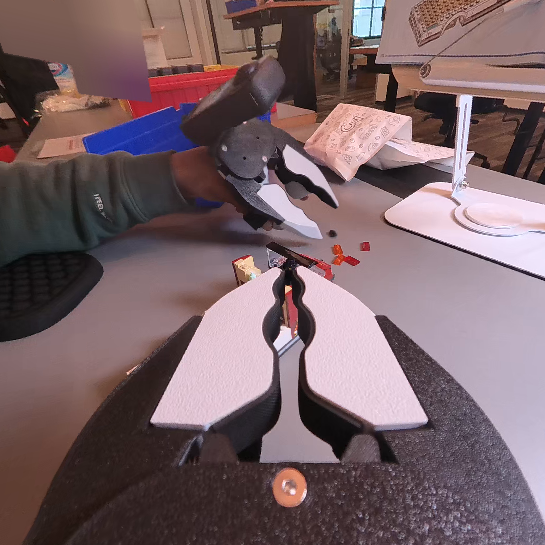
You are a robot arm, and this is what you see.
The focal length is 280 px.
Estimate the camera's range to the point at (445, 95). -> 208.7 centimetres.
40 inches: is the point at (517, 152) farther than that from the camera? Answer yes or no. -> Yes.
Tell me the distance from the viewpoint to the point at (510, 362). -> 19.8 centimetres.
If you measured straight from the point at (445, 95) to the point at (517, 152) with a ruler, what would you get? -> 80.2 centimetres.
